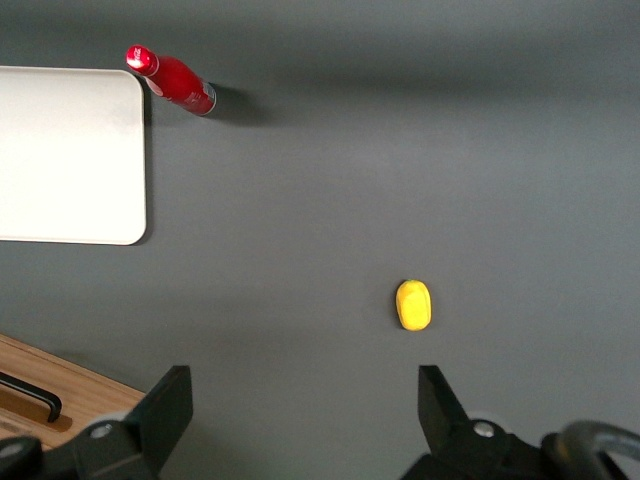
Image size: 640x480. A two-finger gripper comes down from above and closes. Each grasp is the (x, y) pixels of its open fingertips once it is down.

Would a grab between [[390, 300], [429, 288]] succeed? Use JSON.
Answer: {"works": true}

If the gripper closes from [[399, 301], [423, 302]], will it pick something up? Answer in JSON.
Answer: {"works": false, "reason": "too_narrow"}

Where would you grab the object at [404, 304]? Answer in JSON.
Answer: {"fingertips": [[389, 302], [433, 301]]}

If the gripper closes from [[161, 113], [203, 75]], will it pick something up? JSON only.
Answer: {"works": false, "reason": "misses"}

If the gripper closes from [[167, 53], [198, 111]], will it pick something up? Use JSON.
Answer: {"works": false, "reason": "slips"}

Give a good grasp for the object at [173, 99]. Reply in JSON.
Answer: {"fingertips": [[146, 90], [169, 52]]}

